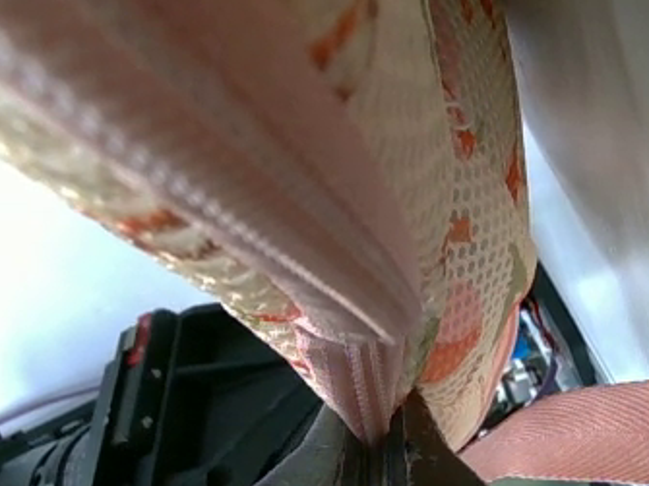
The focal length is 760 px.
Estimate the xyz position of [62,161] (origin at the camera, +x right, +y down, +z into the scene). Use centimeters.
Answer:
(-2.3, -0.7, 7.2)

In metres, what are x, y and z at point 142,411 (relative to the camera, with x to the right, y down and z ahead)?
(-0.060, 0.057, 0.259)

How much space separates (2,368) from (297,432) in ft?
2.627

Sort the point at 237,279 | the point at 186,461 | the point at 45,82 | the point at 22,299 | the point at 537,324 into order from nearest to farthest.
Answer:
the point at 45,82 < the point at 237,279 < the point at 186,461 < the point at 537,324 < the point at 22,299

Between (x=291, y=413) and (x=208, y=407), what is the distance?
36mm

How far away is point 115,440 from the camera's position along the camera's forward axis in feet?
0.836

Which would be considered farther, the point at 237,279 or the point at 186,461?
the point at 186,461

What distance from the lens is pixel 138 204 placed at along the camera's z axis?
0.255 feet

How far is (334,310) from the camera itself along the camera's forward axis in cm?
10.0

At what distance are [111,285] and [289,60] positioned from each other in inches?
33.01

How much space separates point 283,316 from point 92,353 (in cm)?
91.5

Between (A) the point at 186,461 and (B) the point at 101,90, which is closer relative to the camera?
(B) the point at 101,90

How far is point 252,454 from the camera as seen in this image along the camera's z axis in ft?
0.797

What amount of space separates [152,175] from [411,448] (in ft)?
0.172

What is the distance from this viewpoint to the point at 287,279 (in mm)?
92

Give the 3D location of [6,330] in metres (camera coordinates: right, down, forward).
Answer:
(-0.360, 0.101, 0.900)

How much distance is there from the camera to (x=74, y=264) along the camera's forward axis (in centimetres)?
85.1

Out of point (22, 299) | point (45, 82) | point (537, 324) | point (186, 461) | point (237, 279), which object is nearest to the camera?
point (45, 82)

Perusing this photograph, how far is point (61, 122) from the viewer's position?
0.068m

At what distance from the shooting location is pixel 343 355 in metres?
0.108

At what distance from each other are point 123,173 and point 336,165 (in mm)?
24

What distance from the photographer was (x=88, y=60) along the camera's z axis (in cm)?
6.5

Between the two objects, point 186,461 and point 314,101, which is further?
point 186,461
